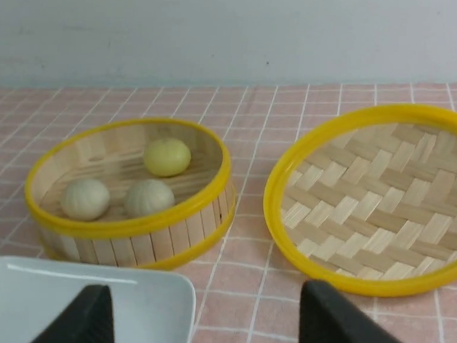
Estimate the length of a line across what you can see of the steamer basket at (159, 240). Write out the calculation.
True span: about 22.1 cm
Edge pixels: (25, 193), (234, 193)
Span in the image = 234 - 25 = 209 px
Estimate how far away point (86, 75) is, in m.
0.961
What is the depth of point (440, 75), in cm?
76.9
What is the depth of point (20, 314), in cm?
49.9
